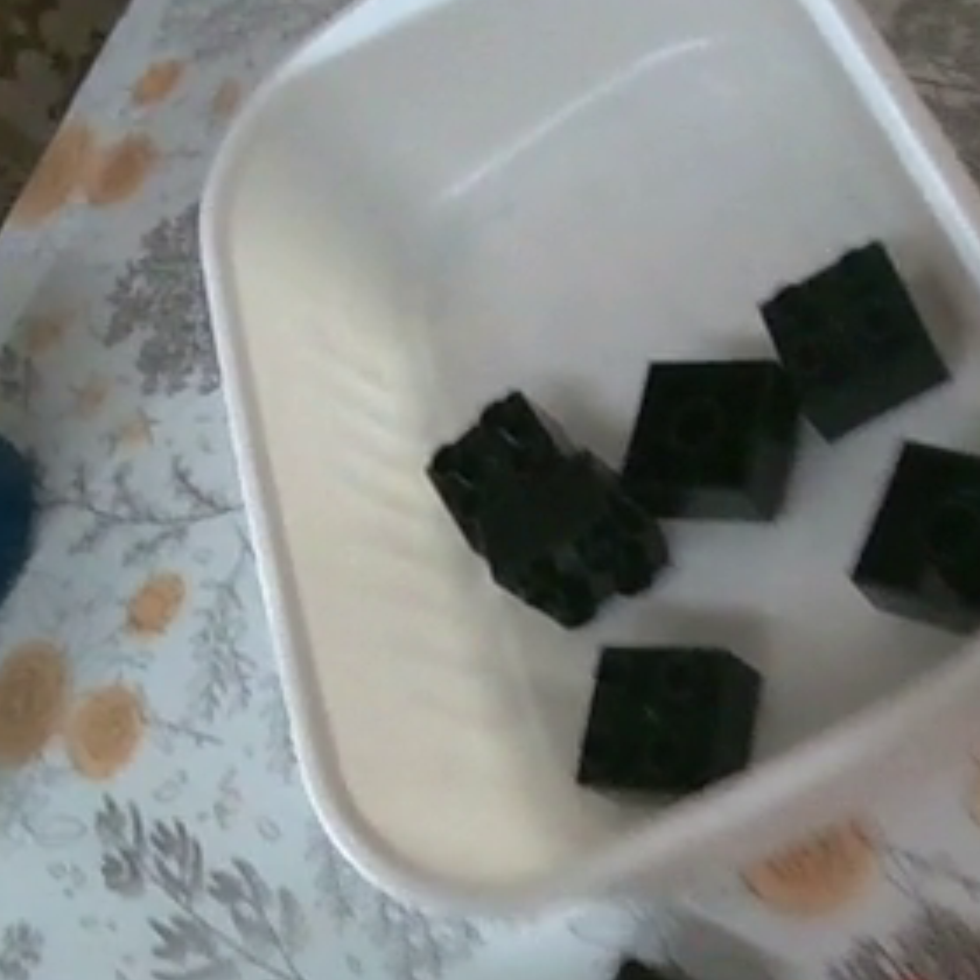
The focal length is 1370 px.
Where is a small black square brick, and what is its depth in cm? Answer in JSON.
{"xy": [848, 330], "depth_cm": 29.8}
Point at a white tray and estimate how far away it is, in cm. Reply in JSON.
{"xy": [537, 173], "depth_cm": 38.8}
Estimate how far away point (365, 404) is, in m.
0.36
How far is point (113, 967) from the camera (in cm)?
36.0
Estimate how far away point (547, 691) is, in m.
0.33
